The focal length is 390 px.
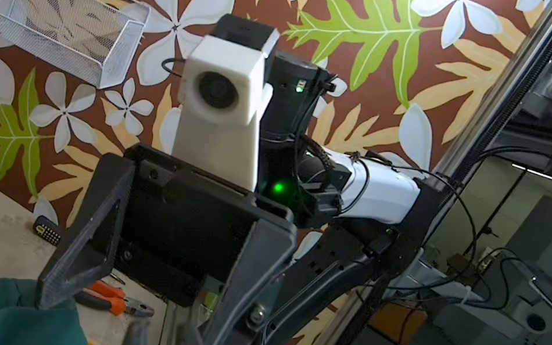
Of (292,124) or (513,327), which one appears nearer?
(292,124)

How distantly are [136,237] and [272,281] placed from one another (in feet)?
0.277

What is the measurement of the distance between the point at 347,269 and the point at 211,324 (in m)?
0.383

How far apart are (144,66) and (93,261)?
0.553 m

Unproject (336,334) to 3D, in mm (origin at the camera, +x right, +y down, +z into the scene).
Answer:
(93, 269, 807)

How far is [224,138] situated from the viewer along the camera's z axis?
0.676 feet

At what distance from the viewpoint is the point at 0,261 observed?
512 mm

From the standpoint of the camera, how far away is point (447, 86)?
751 millimetres

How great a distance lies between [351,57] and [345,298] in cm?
41.4

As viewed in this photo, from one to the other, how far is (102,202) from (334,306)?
2.323ft

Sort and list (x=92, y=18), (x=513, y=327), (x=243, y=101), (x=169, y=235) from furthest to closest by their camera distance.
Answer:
(x=513, y=327) → (x=92, y=18) → (x=169, y=235) → (x=243, y=101)

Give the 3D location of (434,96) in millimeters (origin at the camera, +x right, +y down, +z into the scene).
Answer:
(254, -126, 753)

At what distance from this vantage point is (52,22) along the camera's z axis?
2.074 feet

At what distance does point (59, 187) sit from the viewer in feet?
2.330

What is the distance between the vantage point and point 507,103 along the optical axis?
73.0 centimetres

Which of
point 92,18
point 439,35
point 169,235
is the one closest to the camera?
point 169,235

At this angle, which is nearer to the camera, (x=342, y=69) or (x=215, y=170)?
(x=215, y=170)

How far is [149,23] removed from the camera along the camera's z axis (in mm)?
658

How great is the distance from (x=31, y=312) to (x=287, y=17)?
588 mm

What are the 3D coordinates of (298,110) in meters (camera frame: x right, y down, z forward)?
(0.013, -0.041, 0.284)

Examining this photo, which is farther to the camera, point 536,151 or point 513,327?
point 513,327

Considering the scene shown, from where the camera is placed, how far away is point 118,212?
7.69 inches

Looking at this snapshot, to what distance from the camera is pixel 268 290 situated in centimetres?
19.7
